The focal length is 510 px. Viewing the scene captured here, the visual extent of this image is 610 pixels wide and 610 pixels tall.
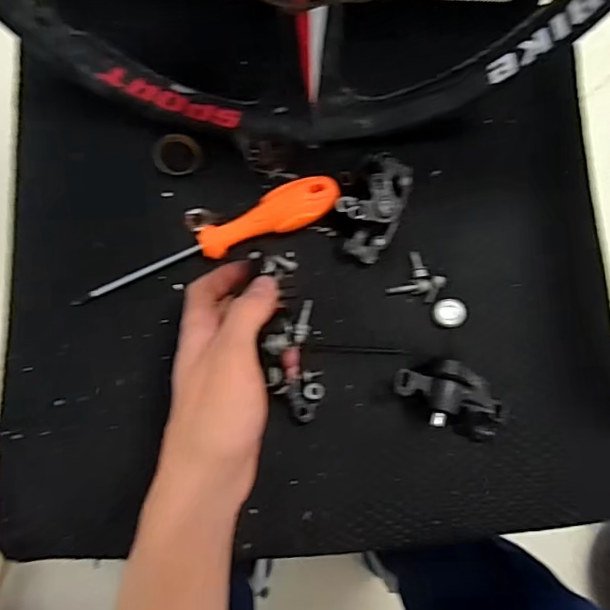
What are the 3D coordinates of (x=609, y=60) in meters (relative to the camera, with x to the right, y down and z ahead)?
(0.568, -0.457, 0.960)

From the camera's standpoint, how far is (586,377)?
398mm

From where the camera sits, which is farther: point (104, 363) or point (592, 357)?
point (592, 357)

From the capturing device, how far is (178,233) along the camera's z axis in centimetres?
38.6

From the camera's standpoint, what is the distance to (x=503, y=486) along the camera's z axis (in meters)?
0.380

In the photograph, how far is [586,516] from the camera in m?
0.382

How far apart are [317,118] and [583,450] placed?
323 mm

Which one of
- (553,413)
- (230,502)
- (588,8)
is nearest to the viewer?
(230,502)

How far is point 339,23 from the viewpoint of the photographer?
33.2cm

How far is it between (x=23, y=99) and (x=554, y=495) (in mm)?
501

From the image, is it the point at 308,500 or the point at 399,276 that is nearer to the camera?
the point at 308,500

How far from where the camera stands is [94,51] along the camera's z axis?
340 mm

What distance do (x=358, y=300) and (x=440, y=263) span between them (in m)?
0.073

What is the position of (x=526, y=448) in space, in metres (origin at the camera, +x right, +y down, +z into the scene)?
(0.166, 0.107, 0.385)

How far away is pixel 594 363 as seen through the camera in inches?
15.80

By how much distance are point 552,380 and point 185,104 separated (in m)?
0.346

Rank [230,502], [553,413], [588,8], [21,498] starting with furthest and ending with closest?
1. [553,413]
2. [21,498]
3. [588,8]
4. [230,502]

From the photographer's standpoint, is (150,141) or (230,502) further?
(150,141)

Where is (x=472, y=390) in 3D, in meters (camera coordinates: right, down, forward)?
(0.119, 0.060, 0.364)

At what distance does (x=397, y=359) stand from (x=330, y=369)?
52 mm

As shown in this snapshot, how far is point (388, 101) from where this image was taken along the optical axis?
15.18 inches

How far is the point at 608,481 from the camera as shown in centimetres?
38.8
